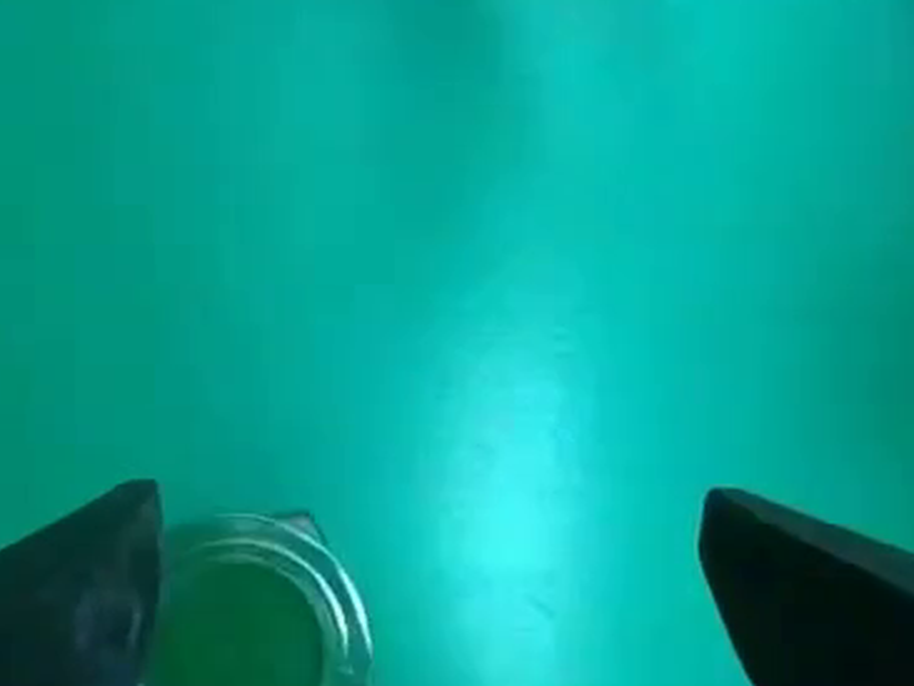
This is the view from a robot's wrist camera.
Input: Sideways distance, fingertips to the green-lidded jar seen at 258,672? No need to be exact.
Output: Relative to the jaws, the side-to-side position of the green-lidded jar seen at 258,672 is 0.03 m to the left.
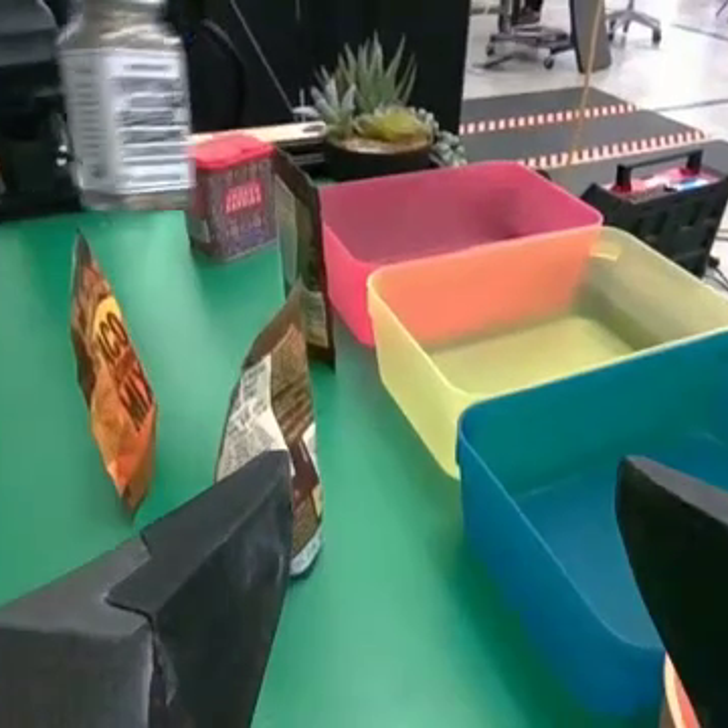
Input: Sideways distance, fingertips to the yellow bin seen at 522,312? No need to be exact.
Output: Relative to the jaws, the side-to-side position of the yellow bin seen at 522,312 is 0.07 m to the right.
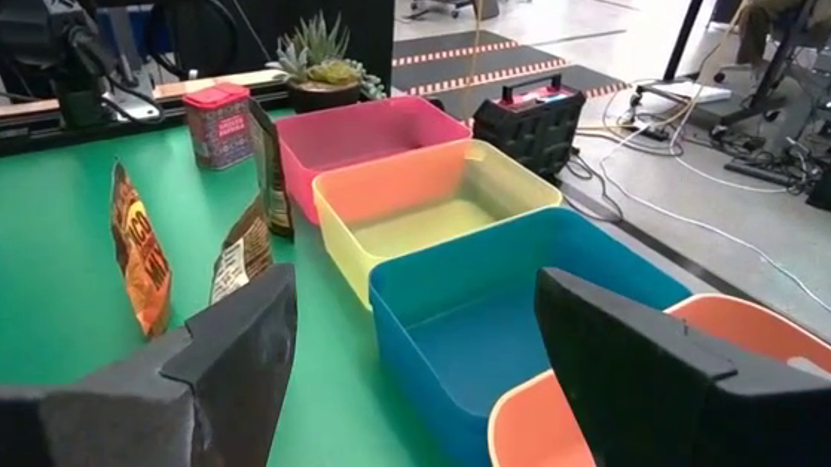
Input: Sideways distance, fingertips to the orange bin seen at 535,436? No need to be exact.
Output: Relative to the jaws, the side-to-side position of the orange bin seen at 535,436 is 0.07 m to the right.
